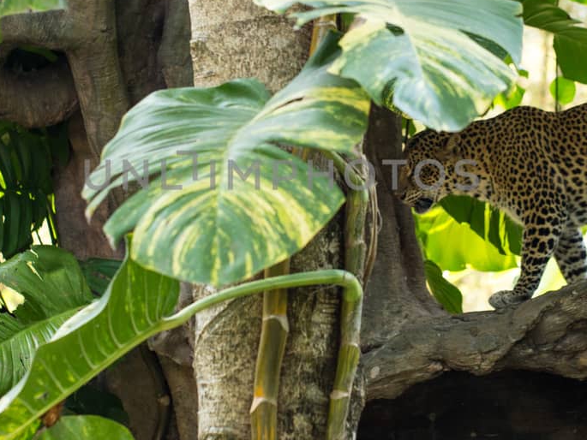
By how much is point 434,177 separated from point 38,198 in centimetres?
168

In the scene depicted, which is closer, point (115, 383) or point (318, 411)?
point (318, 411)

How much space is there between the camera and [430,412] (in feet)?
26.7

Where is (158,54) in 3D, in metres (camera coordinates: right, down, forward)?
(-0.46, -0.56, 8.35)

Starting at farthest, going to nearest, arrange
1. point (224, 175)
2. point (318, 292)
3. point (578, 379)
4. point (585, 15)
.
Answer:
point (585, 15), point (578, 379), point (318, 292), point (224, 175)

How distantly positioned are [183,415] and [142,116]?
4.34m

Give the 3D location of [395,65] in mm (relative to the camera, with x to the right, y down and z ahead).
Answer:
(139, -211, 3359)

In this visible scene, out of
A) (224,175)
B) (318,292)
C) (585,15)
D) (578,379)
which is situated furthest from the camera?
(585,15)

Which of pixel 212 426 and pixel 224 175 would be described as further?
pixel 212 426

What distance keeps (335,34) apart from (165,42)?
4302 mm

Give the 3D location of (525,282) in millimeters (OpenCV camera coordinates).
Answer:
(826, 221, 8800)

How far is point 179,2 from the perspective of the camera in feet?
27.2

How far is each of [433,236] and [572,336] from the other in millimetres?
4307

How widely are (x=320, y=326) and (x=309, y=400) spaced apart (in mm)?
131

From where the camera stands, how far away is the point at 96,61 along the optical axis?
7925 millimetres

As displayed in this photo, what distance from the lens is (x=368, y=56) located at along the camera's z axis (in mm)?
3415

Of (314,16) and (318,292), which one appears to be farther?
(318,292)

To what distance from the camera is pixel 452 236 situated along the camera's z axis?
11602 millimetres

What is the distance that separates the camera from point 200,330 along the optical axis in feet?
14.3

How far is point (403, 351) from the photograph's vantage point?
750cm

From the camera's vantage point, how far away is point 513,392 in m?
8.10

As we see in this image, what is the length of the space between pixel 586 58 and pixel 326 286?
5.59m

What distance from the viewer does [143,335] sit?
3.86 meters
